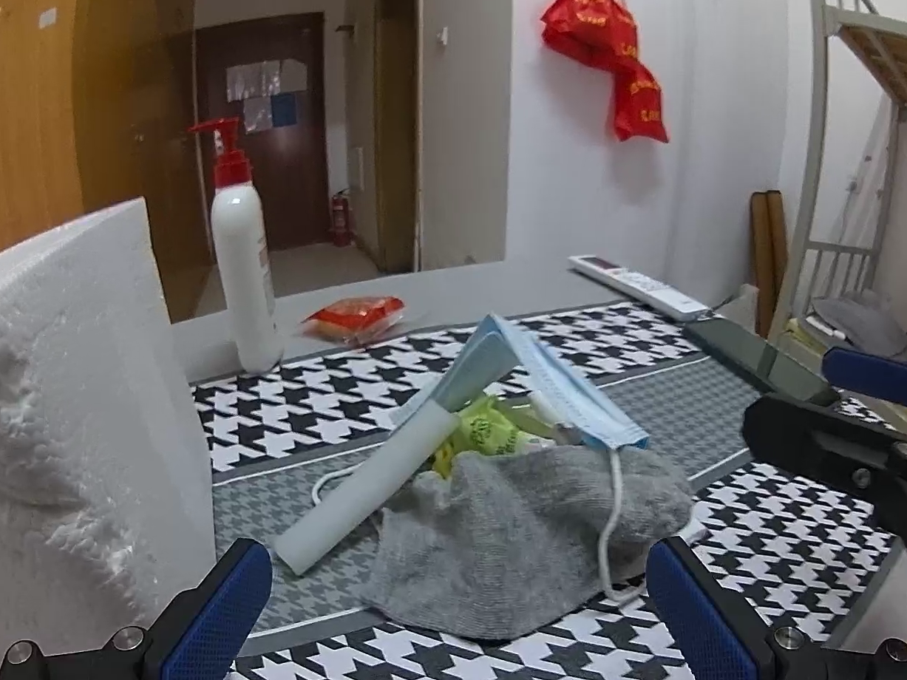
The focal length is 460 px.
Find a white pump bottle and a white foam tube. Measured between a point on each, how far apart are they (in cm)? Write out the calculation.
White pump bottle: at (238, 225), depth: about 27.5 cm
White foam tube: at (381, 475), depth: about 21.2 cm
Difference in the image plane: about 19.9 cm
Depth difference = 27.5 - 21.2 = 6.3 cm
Total distance = sqrt(difference in the image plane^2 + depth difference^2) = sqrt(19.9^2 + 6.3^2) = 20.9 cm
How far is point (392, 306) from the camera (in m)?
0.389
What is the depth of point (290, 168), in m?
3.146
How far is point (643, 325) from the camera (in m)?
0.419
